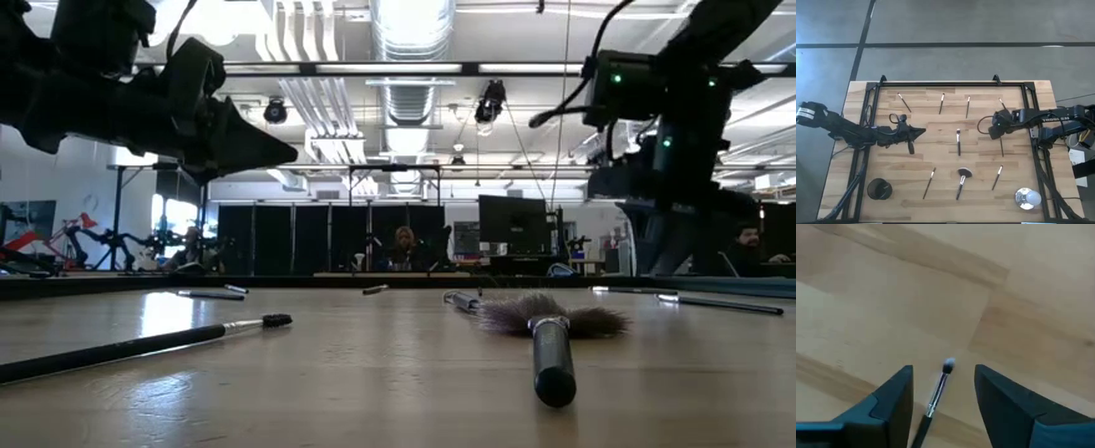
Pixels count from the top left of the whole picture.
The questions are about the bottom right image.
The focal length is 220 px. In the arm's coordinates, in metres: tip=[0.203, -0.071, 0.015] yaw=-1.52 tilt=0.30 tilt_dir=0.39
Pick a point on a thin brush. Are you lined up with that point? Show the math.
Thin brush: at (937, 392)
Where the gripper would land: (949, 363)
Error right in the image: about -0.008 m
Error up in the image: about -0.020 m
Image right, in the arm's axes = (cos(yaw), sin(yaw)) = (cos(-1.52), sin(-1.52)) = (0.051, -0.999)
Image up, in the arm's axes = (-sin(yaw), cos(yaw)) = (0.999, 0.051)
Move = error right * image right + error up * image up = -0.008 * (0.051, -0.999) + (-0.020) * (0.999, 0.051) = (-0.020, 0.007) m
Goal = tip + move = (0.203, -0.071) + (-0.020, 0.007) = (0.183, -0.064) m
Distance to move = sqrt((-0.020)^2 + 0.007^2) = 0.021 m
Lined up (within 0.02 m)? 0.021 >= 0.02, so no
